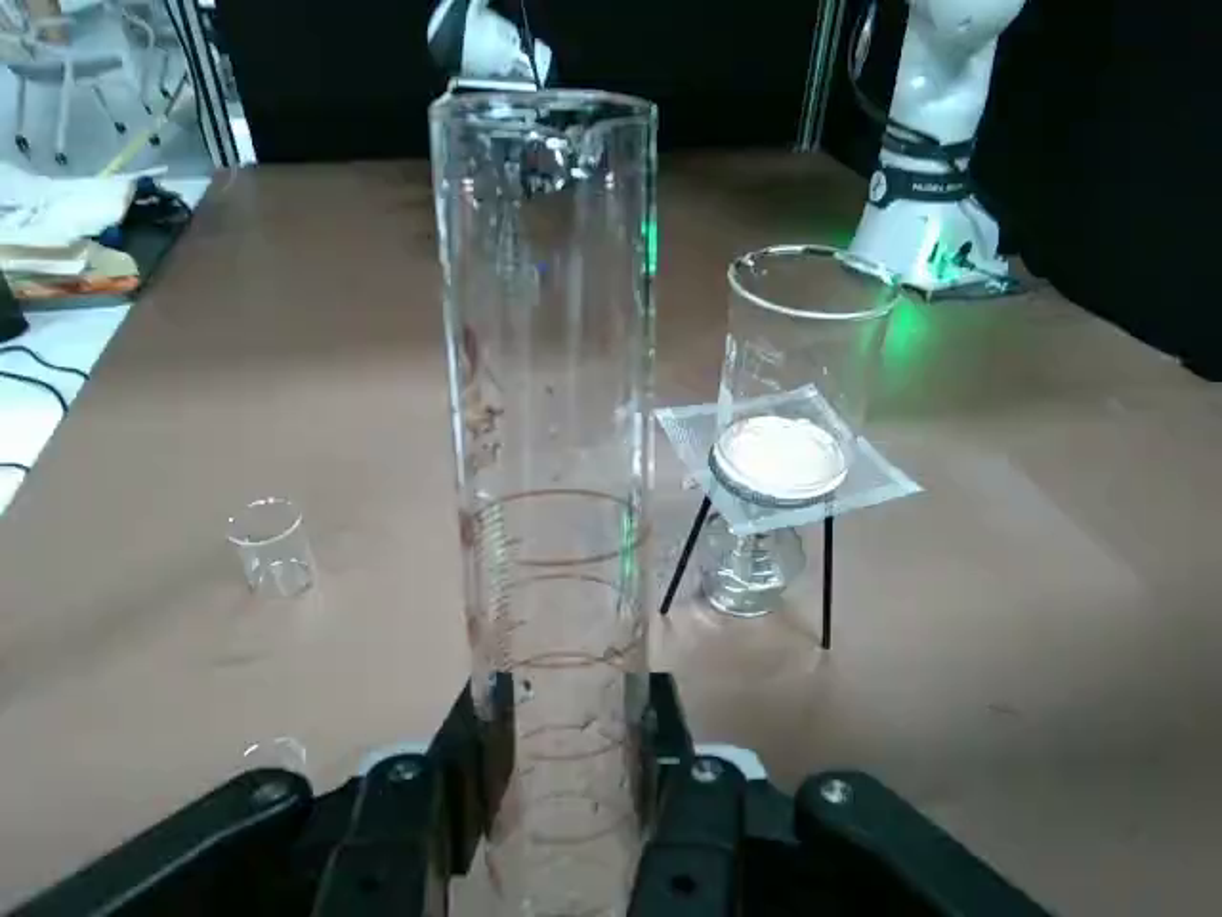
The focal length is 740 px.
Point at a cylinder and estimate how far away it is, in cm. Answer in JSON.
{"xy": [541, 172], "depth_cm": 10.2}
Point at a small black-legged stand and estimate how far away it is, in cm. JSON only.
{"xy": [707, 505], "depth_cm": 47.0}
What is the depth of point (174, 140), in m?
1.354
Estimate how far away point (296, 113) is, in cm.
134.7
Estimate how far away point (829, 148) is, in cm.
154.1
